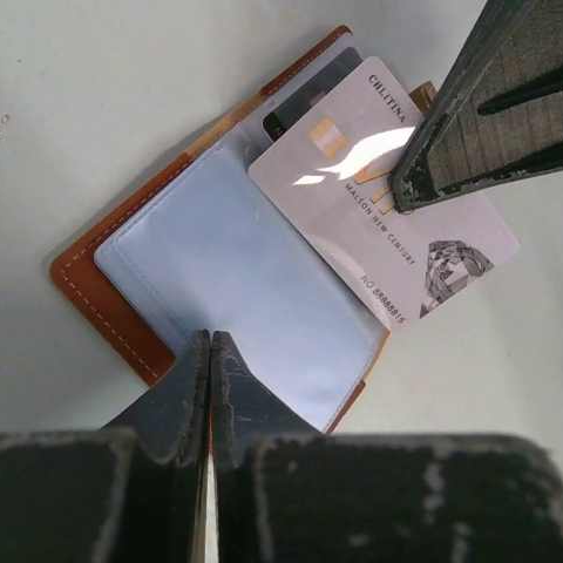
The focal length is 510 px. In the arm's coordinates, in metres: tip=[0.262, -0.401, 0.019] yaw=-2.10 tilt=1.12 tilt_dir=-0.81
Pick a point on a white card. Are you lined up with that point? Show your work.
White card: at (405, 258)
Where the gripper would land, going straight down: (192, 344)
Gap right in the image: about 0.071 m
Gap up in the image: about 0.031 m
Image right, in the arm's axes = (cos(yaw), sin(yaw)) = (cos(-2.10), sin(-2.10)) = (-0.505, -0.863)
Image up, in the arm's axes = (-sin(yaw), cos(yaw)) = (0.863, -0.505)
Move = gap right * image right + gap up * image up = 0.071 * (-0.505, -0.863) + 0.031 * (0.863, -0.505) = (-0.009, -0.077) m
Target = tip + move = (0.262, -0.401) + (-0.009, -0.077) = (0.253, -0.478) m
Length of the move = sqrt((-0.009)^2 + (-0.077)^2) = 0.078 m
Lined up (within 0.02 m)? 0.078 >= 0.02, so no
